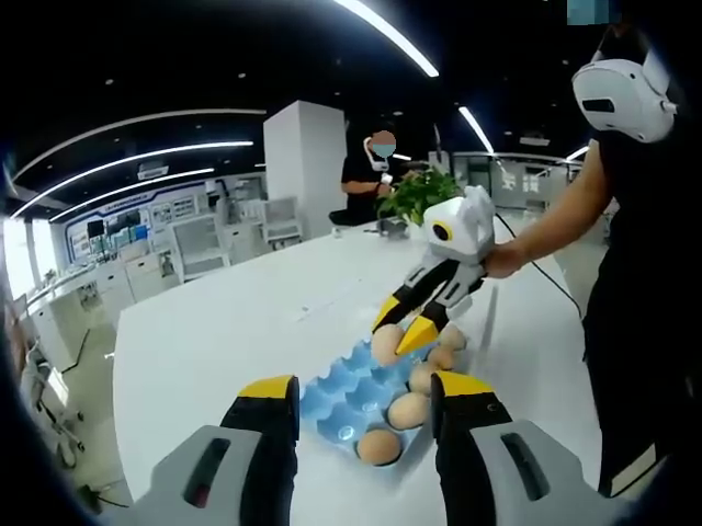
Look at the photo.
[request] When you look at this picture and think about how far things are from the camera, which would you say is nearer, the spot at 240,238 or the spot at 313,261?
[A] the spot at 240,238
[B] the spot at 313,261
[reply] [B]
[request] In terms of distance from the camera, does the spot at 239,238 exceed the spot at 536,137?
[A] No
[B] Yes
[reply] [A]
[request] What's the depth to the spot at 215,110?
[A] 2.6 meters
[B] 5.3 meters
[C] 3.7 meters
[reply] [A]
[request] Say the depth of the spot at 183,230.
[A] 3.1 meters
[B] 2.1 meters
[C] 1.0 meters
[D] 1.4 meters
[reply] [D]
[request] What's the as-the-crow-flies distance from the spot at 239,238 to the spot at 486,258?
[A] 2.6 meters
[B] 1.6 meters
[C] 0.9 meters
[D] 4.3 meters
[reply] [A]
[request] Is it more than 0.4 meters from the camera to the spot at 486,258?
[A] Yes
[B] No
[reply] [B]
